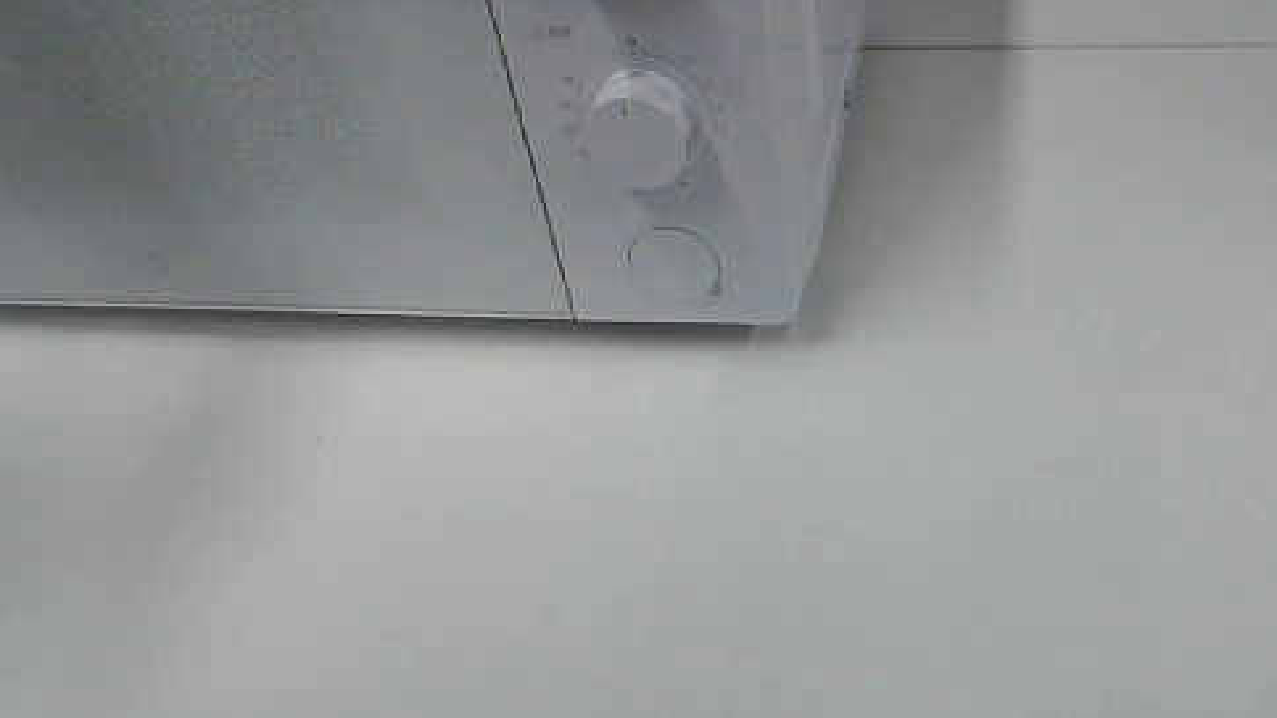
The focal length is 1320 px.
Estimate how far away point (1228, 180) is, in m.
0.594
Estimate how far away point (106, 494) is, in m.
0.506
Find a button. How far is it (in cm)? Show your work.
Pixel: (674, 267)
Edge pixels: (631, 266), (718, 266)
Apparent size = 718 − 631 = 87 px
Real size ≈ 3.4 cm
Depth = focal length × real size / apparent size = 1320 × 3.4 / 87 = 51.6 cm
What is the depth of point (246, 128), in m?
0.479
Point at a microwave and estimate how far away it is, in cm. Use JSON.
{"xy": [249, 135], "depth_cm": 48.1}
